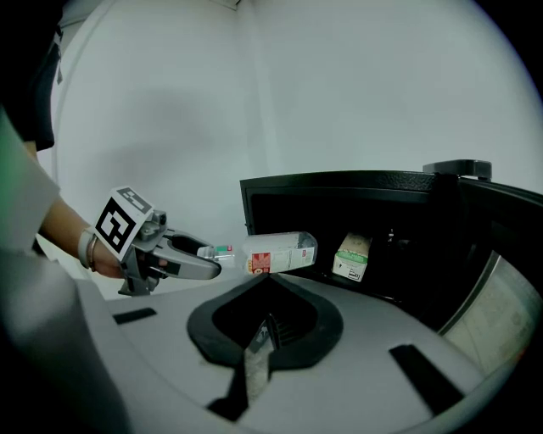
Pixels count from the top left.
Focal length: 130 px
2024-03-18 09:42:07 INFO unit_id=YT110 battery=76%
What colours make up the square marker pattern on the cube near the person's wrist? The marker pattern is black and white.
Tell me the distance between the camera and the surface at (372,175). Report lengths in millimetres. 120
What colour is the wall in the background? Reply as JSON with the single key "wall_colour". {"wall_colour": "white"}
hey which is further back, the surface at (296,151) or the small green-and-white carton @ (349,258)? surface at (296,151)
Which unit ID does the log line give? YT110
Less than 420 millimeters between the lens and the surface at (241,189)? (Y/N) Y
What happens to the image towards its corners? The corners fade to black, as with a wide fisheye lens.
